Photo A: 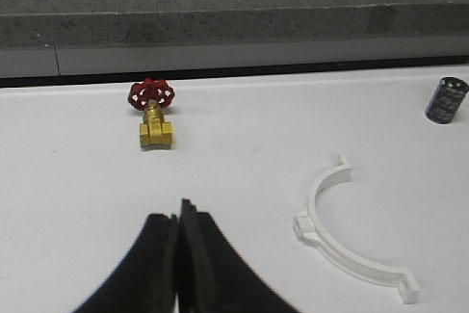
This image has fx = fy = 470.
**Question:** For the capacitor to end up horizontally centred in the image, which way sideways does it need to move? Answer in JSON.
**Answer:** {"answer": "left"}

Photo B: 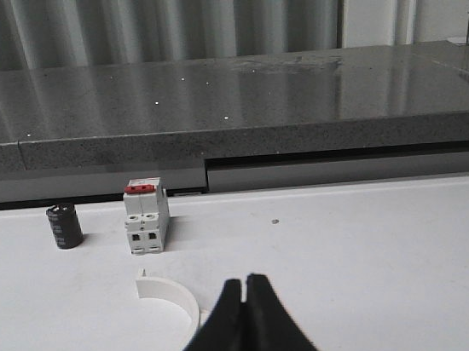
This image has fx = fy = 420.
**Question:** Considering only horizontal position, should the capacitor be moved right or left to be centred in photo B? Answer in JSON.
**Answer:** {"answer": "right"}

